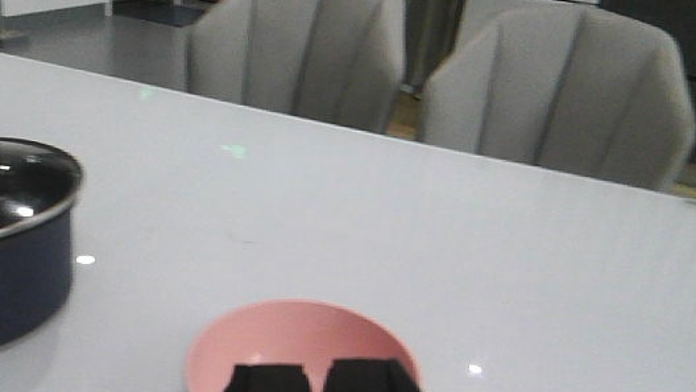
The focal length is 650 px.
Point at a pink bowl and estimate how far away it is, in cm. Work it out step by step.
Location: (284, 330)
Edges: (186, 369), (395, 339)
Apparent size = sqrt((395 - 186)^2 + (369 - 339)^2) = 211 px
Actual size: about 12.8 cm
Distance = focal length * actual size / apparent size = 650 * 12.8 / 211 = 39.4 cm
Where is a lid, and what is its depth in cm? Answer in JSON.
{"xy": [17, 184], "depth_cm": 44.5}
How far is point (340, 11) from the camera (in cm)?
140.0
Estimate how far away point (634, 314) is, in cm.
57.3
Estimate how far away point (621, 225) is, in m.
0.74
